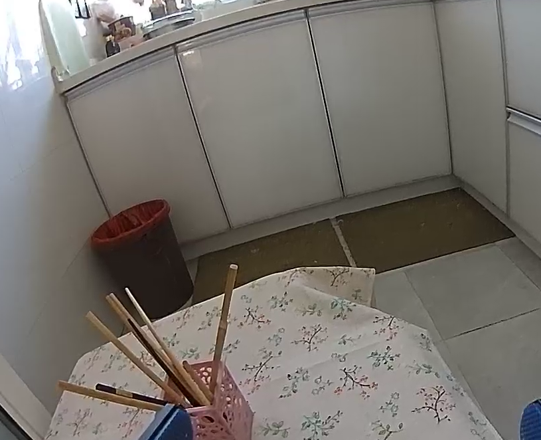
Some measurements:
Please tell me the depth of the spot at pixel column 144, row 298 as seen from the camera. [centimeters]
119.3 cm.
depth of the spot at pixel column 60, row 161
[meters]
1.117 m.
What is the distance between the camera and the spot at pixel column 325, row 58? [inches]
46.6 in.
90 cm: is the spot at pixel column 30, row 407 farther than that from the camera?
Nope.
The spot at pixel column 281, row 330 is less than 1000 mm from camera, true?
Yep.
